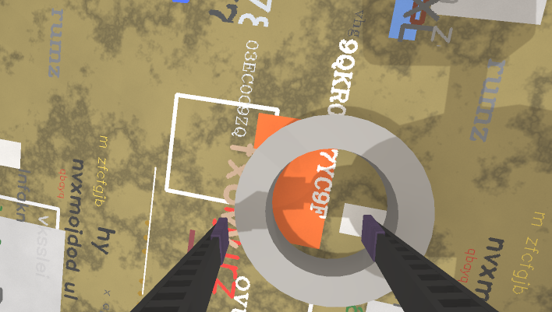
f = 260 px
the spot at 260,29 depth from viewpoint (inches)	7
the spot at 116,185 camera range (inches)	8
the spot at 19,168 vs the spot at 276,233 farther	spot at 19,168
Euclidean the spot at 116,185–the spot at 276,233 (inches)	5
